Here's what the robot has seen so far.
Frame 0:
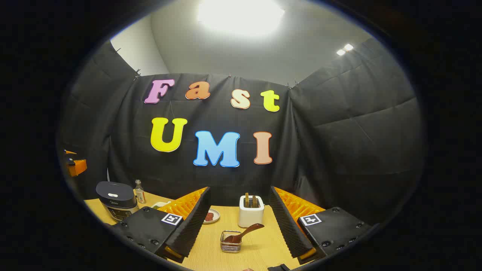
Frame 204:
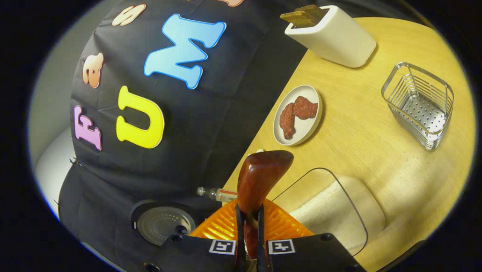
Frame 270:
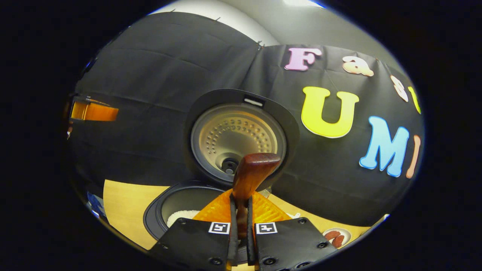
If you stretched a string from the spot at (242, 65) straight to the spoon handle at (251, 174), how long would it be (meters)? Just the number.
1.258
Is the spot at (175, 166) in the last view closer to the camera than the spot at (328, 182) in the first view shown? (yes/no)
no
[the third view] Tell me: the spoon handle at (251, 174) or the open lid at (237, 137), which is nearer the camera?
spoon handle
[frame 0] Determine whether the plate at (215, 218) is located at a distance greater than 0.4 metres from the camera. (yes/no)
yes
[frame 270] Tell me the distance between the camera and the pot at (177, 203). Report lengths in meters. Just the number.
0.174
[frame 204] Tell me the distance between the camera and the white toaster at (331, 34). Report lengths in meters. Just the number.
0.179
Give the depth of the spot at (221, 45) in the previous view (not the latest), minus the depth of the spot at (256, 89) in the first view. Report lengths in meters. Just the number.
-0.671
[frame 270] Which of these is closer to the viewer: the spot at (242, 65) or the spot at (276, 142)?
spot at (276, 142)
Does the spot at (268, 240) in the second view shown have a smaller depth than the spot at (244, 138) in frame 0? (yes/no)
yes
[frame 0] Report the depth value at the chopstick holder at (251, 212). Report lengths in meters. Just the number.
0.464
